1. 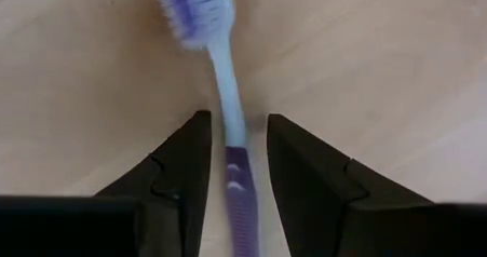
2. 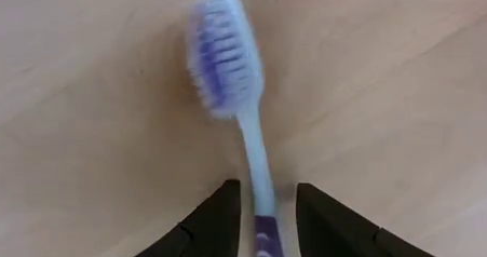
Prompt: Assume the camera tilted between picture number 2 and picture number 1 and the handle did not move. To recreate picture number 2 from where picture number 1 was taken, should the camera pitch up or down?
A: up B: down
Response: A: up

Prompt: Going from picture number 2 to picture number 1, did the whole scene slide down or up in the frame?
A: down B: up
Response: B: up

